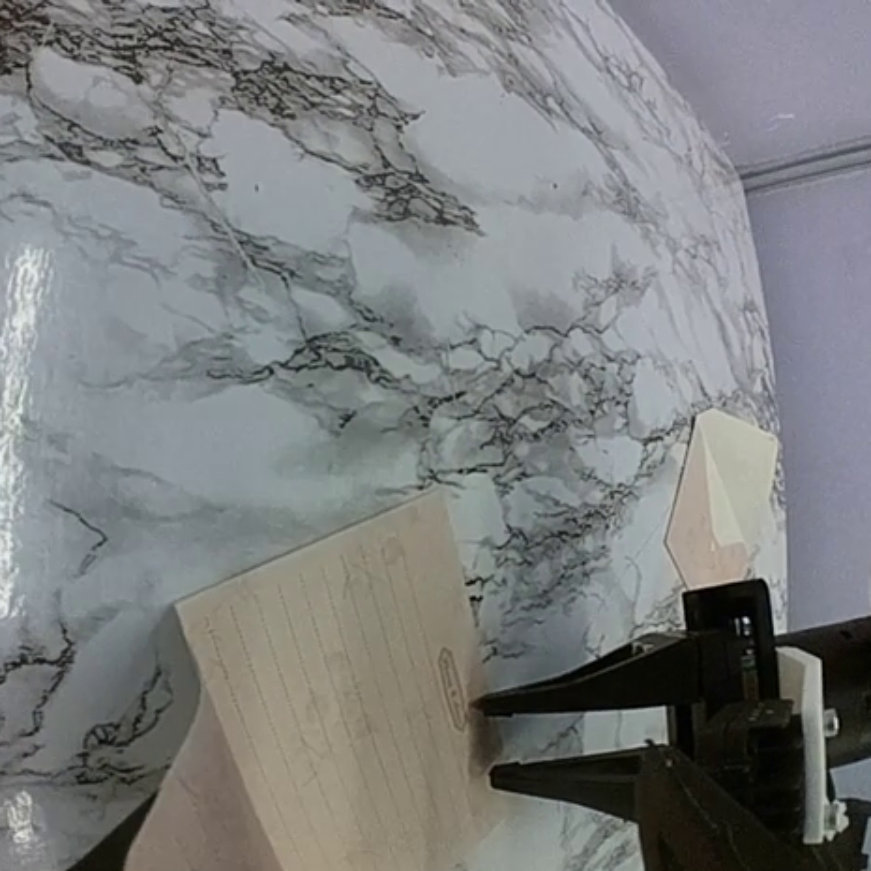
> Would the gripper still be short of the paper at (x=336, y=782) after advancing 7.4cm in the direction it points?
No.
> If you want to line up with the paper at (x=336, y=782), is it a left or a right move?
Left.
